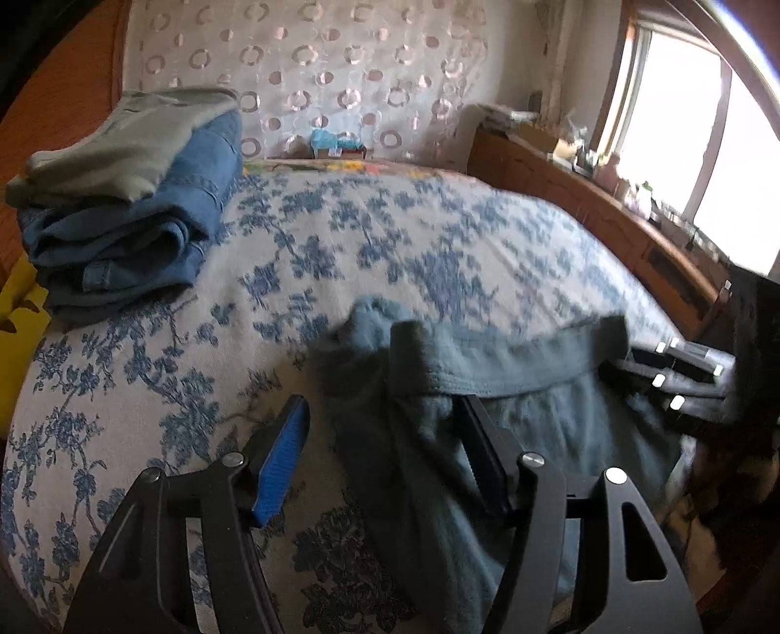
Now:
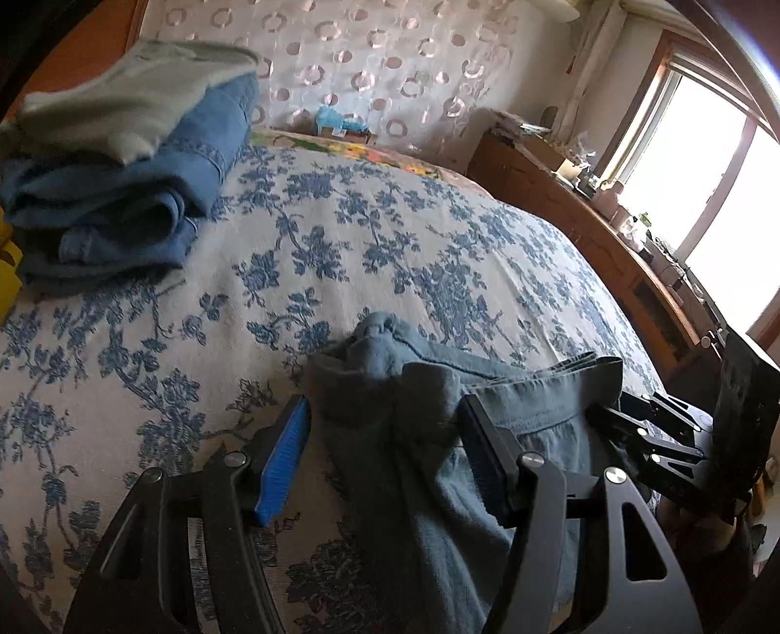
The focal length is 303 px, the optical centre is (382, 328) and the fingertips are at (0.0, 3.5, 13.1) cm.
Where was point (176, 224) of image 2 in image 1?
[182, 248]
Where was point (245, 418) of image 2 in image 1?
[254, 402]
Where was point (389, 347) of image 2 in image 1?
[377, 323]
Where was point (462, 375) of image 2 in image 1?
[458, 347]
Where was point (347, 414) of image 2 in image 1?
[346, 390]
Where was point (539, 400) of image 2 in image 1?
[539, 359]
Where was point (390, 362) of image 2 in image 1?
[379, 337]
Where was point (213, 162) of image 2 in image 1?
[208, 192]
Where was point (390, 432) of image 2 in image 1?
[387, 402]
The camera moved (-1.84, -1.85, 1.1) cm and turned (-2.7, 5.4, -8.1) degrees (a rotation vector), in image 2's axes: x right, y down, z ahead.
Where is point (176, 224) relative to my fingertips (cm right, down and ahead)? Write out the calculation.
In image 1: (182, 248)
Lens distortion: too large to triangulate
Depth by eye ≈ 11.9 cm
Right of the camera ≈ -10.3 cm
Down from the camera ≈ -5.2 cm
From the fingertips = (right, down, depth) - fingertips = (-10.3, -5.2, 11.9) - (0.0, 3.5, 13.1) = (-10.3, -8.7, -1.2) cm
Between the fingers? no
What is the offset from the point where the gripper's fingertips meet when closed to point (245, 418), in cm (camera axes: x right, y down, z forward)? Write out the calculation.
In image 1: (254, 402)
Lens distortion: too large to triangulate
Depth by eye ≈ 11.3 cm
Right of the camera ≈ -5.7 cm
Down from the camera ≈ 3.8 cm
From the fingertips = (right, down, depth) - fingertips = (-5.7, 3.8, 11.3) - (0.0, 3.5, 13.1) = (-5.7, 0.3, -1.8) cm
Between the fingers? no
